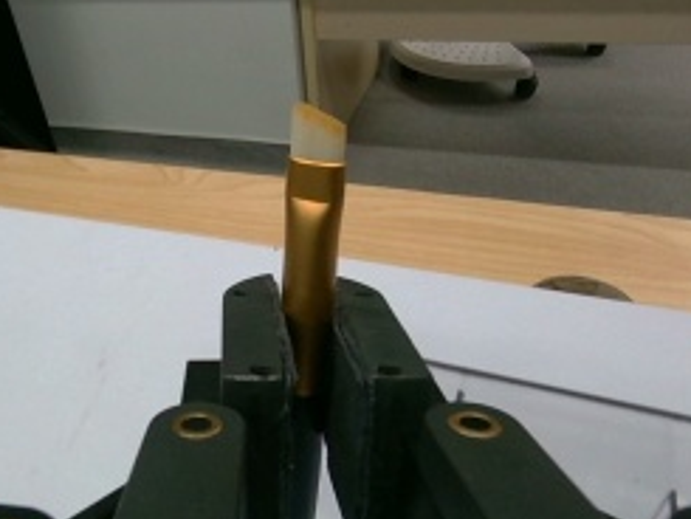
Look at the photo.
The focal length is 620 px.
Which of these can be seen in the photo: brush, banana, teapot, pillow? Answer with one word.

Brush

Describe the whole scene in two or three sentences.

A dark gripper holds a brush upright, with its gold metal part and pale, slanted bristles pointing up. Below it is a white surface bordered by a light wood-look edge. A grey floor, a pale wall and part of a wheeled base are visible in the background.

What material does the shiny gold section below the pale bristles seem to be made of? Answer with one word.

Metal

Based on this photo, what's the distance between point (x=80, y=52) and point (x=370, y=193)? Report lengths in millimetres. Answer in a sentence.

Taking depth into account, point (x=80, y=52) and point (x=370, y=193) are 1339 mm apart.

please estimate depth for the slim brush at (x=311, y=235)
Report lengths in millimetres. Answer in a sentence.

The distance from the camera to the slim brush at (x=311, y=235) is 95 mm.

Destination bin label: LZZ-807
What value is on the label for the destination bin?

LZZ-807

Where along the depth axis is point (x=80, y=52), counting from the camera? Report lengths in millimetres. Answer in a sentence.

The camera is separated from point (x=80, y=52) by 1450 mm.

